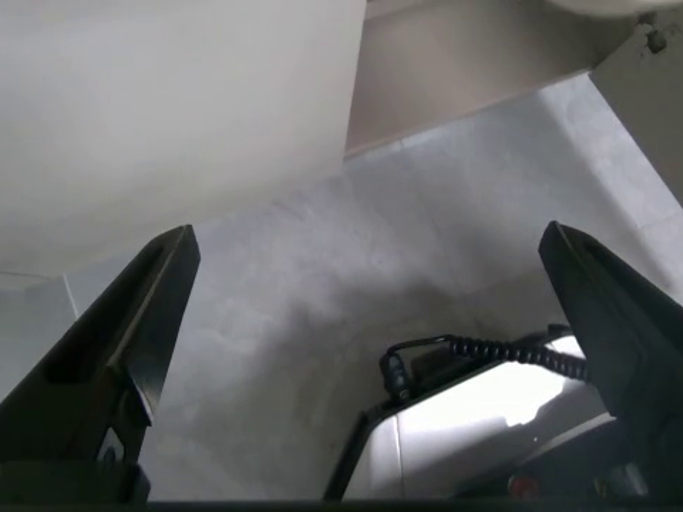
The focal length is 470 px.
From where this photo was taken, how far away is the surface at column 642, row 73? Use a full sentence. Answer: The surface at column 642, row 73 sits 58.6 cm from the camera.
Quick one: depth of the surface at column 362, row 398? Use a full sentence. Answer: The estimated depth of the surface at column 362, row 398 from the camera is 67.4 cm.
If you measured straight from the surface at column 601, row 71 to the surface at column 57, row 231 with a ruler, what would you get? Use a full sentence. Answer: The distance of the surface at column 601, row 71 from the surface at column 57, row 231 is about 70.5 cm.
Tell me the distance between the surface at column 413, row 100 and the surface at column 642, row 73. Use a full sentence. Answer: A string stretched from the surface at column 413, row 100 to the surface at column 642, row 73 would measure 29.1 cm.
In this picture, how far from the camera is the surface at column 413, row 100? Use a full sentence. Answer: The distance from the camera to the surface at column 413, row 100 is 68.7 cm.
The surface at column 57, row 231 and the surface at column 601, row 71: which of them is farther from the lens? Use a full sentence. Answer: Between the surface at column 57, row 231 and the surface at column 601, row 71, the more distant from the lens is the surface at column 601, row 71.
